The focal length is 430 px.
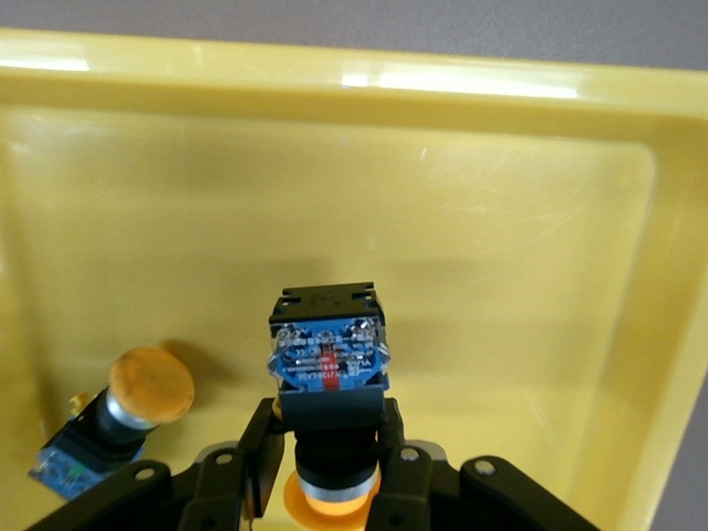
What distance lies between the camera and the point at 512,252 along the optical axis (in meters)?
0.190

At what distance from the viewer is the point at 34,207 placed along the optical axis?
186mm

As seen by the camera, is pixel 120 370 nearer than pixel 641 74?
No

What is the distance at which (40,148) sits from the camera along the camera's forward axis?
0.583 ft

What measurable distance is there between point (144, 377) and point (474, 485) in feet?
0.488

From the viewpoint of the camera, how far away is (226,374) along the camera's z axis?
0.212 meters

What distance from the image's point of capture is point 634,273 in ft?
0.625

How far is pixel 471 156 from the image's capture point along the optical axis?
0.177 meters

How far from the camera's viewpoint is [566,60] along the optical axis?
0.540 feet

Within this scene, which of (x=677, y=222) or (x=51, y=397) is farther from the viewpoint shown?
(x=51, y=397)

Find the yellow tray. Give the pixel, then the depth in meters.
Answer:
[520,221], 0.185 meters

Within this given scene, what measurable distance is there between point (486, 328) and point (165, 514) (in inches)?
5.87

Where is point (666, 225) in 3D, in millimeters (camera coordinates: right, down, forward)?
(130, -18, 178)

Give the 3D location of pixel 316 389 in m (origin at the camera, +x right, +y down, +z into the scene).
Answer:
(-0.012, 0.036, 0.127)

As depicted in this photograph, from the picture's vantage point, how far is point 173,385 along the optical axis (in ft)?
0.637

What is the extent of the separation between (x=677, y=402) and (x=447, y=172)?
14.1 cm

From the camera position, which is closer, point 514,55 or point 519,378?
point 514,55

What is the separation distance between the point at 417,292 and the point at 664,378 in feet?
0.367
